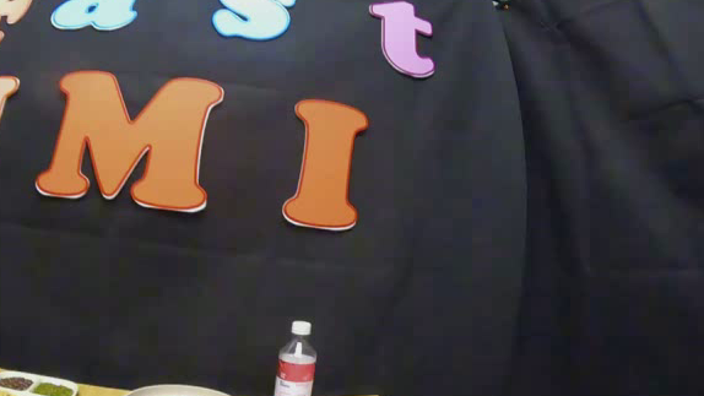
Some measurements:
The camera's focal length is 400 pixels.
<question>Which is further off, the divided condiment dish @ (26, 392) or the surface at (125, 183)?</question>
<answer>surface at (125, 183)</answer>
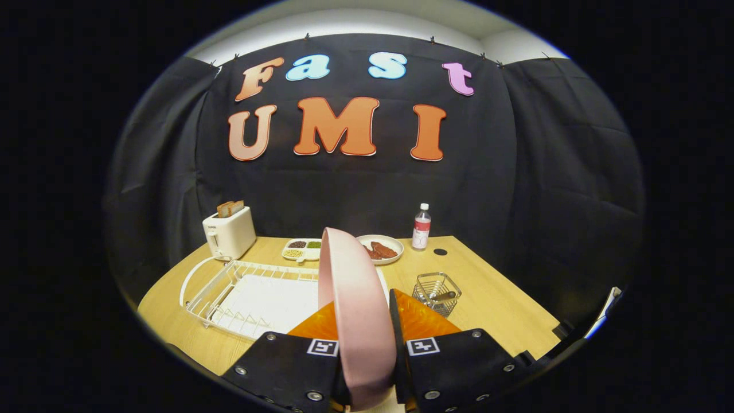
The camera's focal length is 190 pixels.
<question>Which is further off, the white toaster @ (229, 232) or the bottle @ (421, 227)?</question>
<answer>bottle</answer>
